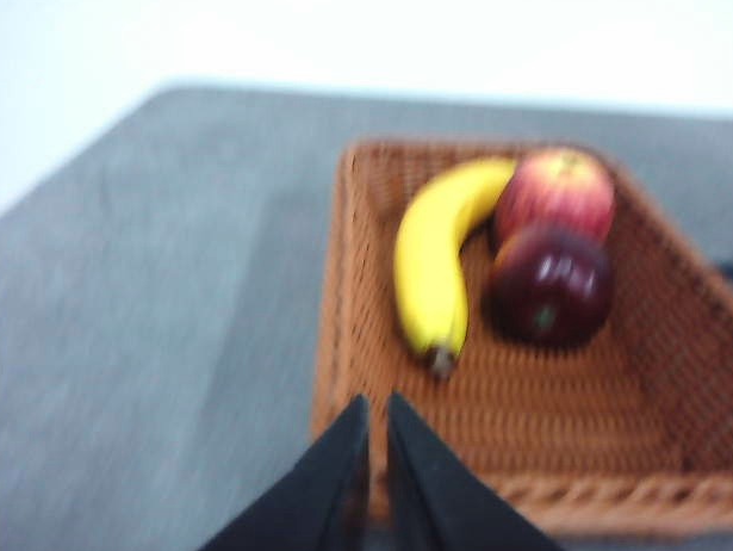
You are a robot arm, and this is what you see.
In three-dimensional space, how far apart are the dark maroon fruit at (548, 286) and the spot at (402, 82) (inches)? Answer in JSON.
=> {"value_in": 20.2}
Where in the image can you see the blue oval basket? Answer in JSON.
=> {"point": null}
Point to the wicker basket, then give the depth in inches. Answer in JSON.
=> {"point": [347, 279], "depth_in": 10.1}
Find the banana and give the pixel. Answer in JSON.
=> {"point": [433, 261]}
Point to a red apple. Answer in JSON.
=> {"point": [558, 191]}
